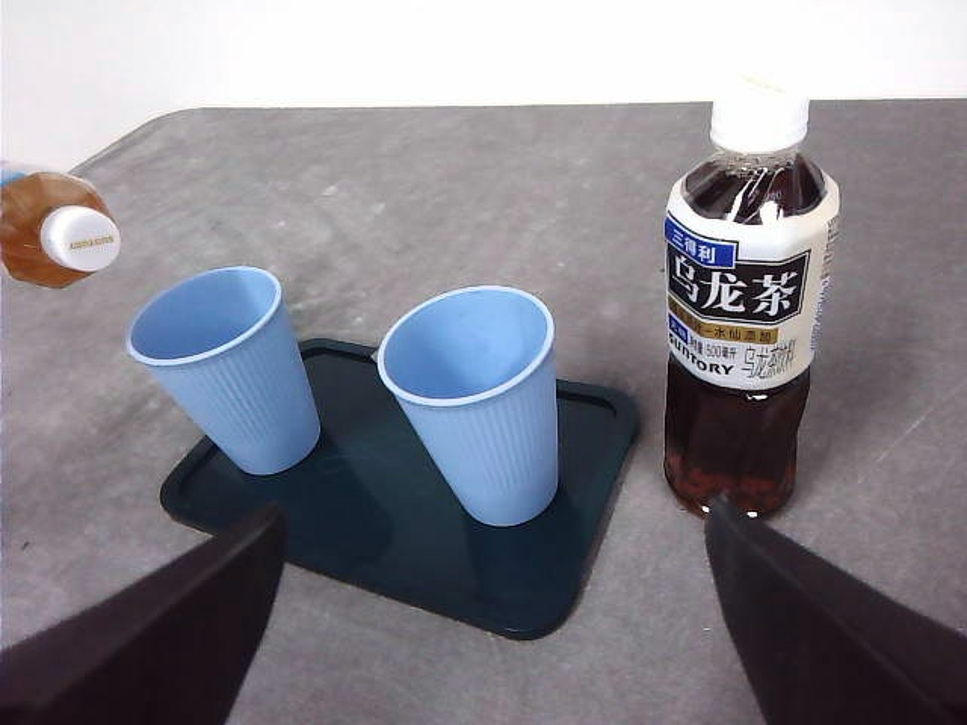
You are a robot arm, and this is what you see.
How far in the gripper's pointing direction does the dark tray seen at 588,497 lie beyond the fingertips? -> 8.0 inches
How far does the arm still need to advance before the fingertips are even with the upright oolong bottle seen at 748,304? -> 5.0 inches
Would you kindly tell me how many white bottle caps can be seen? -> There are two white bottle caps in view.
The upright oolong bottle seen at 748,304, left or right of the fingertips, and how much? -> right by 3.5 inches
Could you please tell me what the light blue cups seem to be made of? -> The light blue cups seem to be made of plastic.
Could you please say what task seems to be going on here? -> It looks like a drink is about to be poured or served.
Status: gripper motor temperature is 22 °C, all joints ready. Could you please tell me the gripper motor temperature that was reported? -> 22 °C
